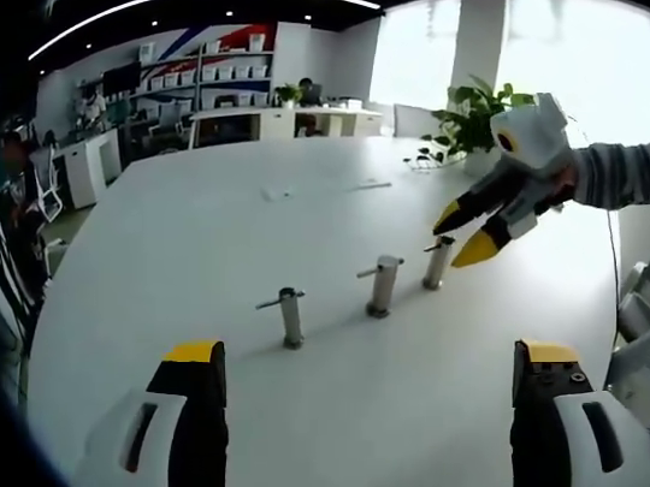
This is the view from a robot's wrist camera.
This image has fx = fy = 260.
> Report the depth value at the point at [456, 116].
~0.65m
> The point at [319, 334] and the point at [303, 43]: which of them is farther from the lens?
the point at [303, 43]
> Distance of the point at [204, 42] from the lens?
~3.39m
> What's the distance from my viewpoint to the point at [460, 48]?
~2.01m
> What's the range from the camera to the point at [395, 116]?
~1.50m
> Compute the depth of the point at [415, 259] in camera coordinates.
~0.34m
> I'd like to know the distance between the point at [415, 259] and the point at [460, 48].
~3.15m
> Straight-line distance, the point at [395, 116] to the point at [456, 116]?
~0.96m
